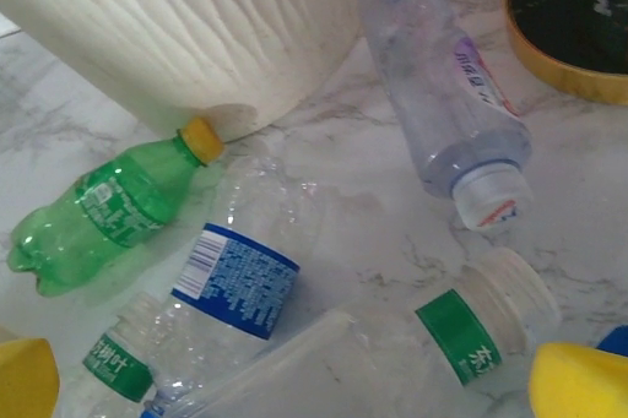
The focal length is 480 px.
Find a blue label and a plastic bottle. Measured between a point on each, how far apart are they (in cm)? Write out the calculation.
Blue label: at (234, 280), depth ≈ 23.2 cm
Plastic bottle: at (218, 318), depth ≈ 22.7 cm
Offset across the image ≈ 1.8 cm
Depth offset = 23.2 − 22.7 = 0.5 cm
Total distance = √(offset across the image² + depth offset²) = √(1.8² + 0.5²) = 1.9 cm
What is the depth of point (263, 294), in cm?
23.5
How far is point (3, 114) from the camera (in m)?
0.572
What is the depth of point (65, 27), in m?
0.270
